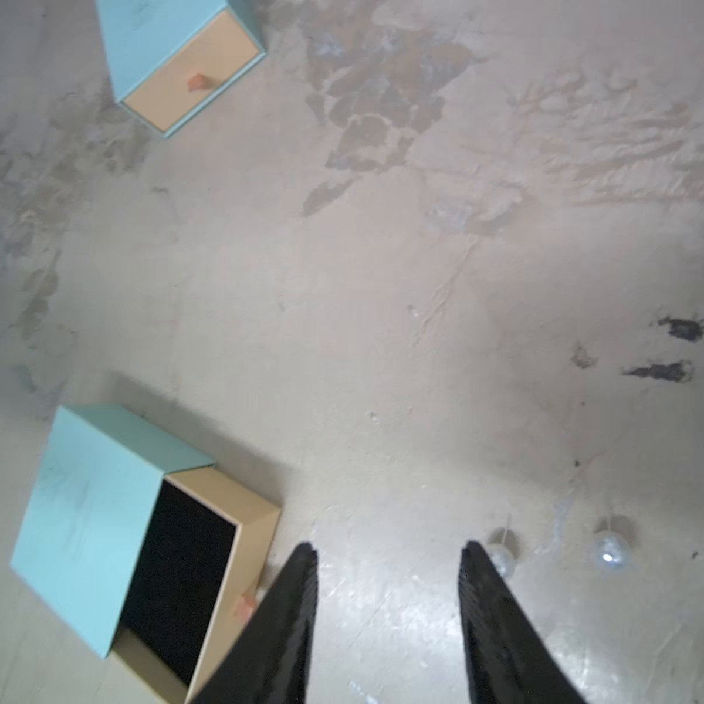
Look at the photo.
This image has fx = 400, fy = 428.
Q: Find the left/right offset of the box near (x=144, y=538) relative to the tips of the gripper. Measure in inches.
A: Left by 4.9 inches.
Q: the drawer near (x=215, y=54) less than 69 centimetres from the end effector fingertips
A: Yes.
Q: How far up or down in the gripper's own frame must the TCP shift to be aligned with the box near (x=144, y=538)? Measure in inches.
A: Down by 3.3 inches.
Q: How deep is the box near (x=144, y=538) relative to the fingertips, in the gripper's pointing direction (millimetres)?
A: 77 millimetres.
